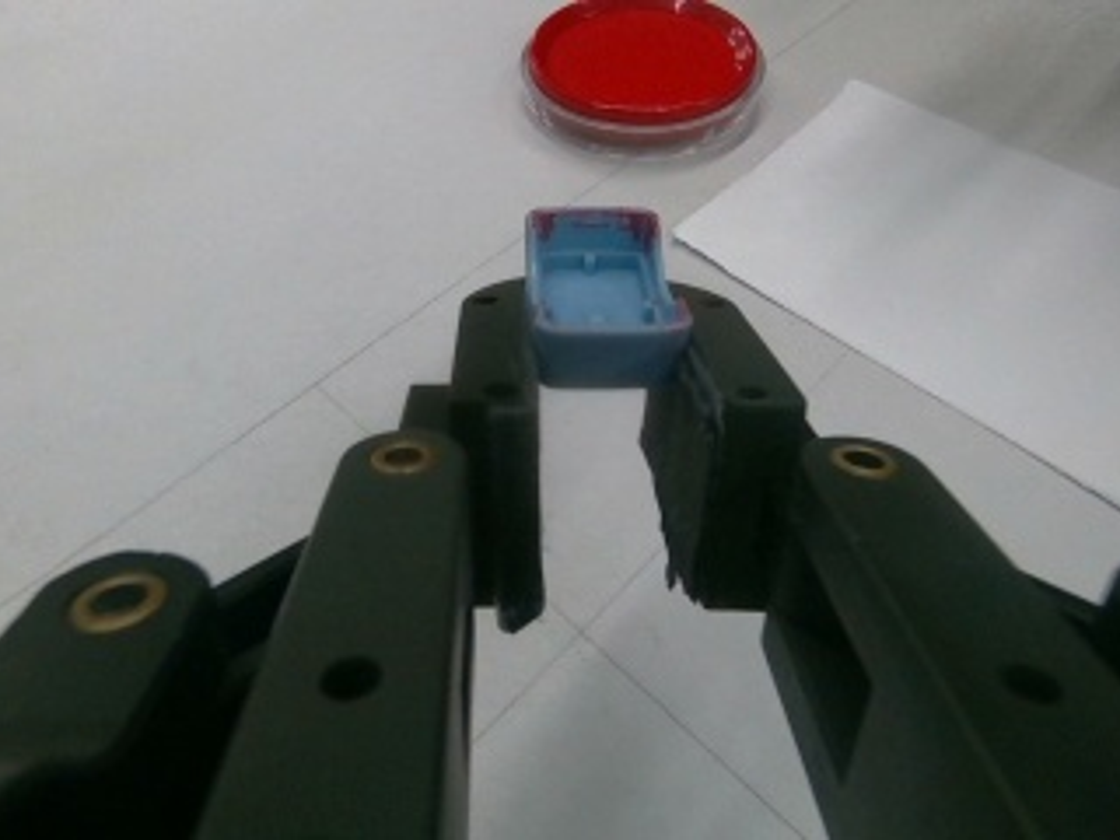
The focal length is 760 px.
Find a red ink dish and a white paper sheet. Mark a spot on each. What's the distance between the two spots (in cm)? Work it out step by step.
Red ink dish: at (645, 68), depth: about 24.7 cm
White paper sheet: at (1072, 309), depth: about 19.9 cm
Gap in the image plane: about 13.6 cm
Depth gap = 24.7 - 19.9 = 4.8 cm
Straight-line distance = sqrt(gap in the image plane^2 + depth gap^2) = sqrt(13.6^2 + 4.8^2) = 14.4 cm
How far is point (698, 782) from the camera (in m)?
0.137
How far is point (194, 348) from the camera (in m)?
0.201
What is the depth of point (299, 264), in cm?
21.8
